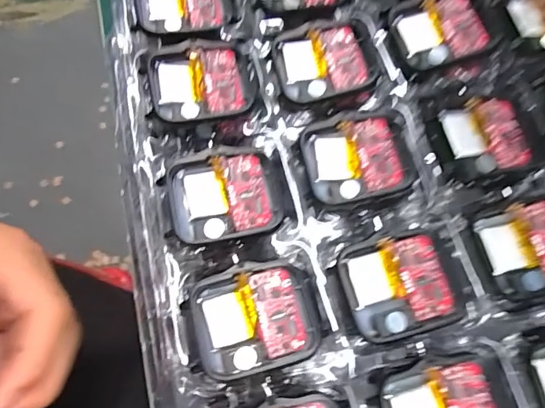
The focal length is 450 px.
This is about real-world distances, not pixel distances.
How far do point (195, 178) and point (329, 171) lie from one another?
55mm

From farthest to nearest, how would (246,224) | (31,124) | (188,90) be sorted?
(31,124) > (188,90) > (246,224)

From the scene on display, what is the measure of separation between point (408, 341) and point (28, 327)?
0.510 ft

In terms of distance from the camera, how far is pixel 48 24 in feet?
3.69

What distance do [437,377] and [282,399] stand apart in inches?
2.12

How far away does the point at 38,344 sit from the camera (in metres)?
0.19

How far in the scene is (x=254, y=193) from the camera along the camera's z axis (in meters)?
0.18

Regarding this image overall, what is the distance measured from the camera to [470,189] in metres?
0.18

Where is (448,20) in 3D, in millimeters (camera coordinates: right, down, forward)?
(80, -84, 205)

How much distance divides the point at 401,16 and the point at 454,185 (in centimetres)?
8.6

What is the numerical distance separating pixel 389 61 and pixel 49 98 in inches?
41.26

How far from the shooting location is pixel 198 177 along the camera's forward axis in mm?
180

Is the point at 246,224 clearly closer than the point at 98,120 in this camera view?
Yes

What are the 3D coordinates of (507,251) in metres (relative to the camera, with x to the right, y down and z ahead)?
(0.091, 0.018, 0.175)

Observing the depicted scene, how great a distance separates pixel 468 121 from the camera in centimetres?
19.0

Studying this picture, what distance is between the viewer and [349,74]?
0.660ft

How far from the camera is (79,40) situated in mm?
1113

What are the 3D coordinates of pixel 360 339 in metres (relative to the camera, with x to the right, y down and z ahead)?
(0.032, 0.048, 0.161)

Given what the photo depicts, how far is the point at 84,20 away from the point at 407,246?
118.4 centimetres

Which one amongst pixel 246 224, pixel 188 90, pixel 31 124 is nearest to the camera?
pixel 246 224

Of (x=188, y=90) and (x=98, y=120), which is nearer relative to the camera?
(x=188, y=90)

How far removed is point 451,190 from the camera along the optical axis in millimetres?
179
